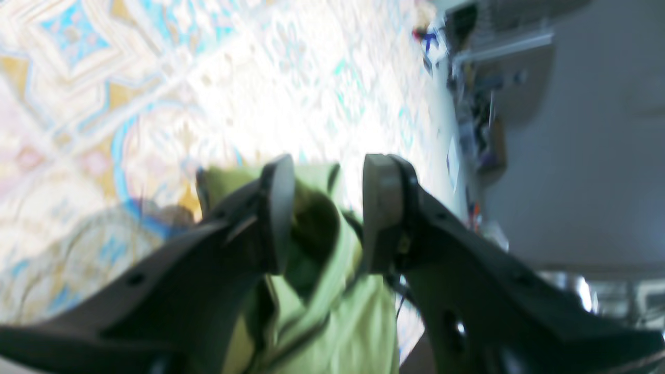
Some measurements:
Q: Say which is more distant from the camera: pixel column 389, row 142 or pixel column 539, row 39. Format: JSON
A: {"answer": "pixel column 539, row 39"}
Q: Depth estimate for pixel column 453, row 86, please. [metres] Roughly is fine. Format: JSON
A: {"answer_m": 1.13}
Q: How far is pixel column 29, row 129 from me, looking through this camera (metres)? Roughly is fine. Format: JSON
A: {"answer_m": 0.13}
